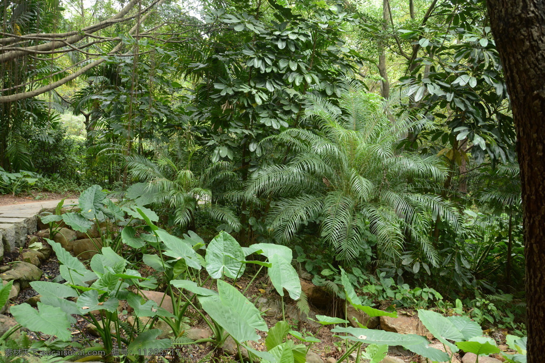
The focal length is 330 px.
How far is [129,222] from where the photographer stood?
2.50 meters

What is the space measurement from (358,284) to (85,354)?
101 inches

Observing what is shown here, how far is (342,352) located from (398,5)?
373 inches

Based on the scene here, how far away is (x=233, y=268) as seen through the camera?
1.76 m

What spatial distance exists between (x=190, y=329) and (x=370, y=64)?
7820mm

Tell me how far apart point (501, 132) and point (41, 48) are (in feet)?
19.3

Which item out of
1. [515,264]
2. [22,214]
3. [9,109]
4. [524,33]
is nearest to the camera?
[524,33]

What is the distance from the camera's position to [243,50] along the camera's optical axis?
3461 millimetres

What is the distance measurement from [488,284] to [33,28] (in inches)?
293

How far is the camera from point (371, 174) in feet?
11.4

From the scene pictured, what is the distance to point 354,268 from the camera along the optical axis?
3.41 m

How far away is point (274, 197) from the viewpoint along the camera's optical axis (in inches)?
148

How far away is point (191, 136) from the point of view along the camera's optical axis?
3873 mm

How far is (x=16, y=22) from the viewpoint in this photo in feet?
13.6

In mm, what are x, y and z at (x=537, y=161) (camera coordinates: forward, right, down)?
(1157, 932, -71)

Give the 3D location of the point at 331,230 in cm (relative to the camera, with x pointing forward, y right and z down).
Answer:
(296, 53, 44)

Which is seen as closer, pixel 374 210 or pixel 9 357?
pixel 9 357

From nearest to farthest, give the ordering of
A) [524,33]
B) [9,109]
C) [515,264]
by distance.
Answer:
[524,33] < [515,264] < [9,109]

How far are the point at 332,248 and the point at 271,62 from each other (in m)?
2.03

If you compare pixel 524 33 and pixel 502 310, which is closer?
pixel 524 33

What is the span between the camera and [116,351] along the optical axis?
1.69 metres

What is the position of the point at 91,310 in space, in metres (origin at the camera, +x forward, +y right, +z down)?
(1.36, -0.75, 0.53)

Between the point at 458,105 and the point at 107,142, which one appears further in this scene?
the point at 107,142
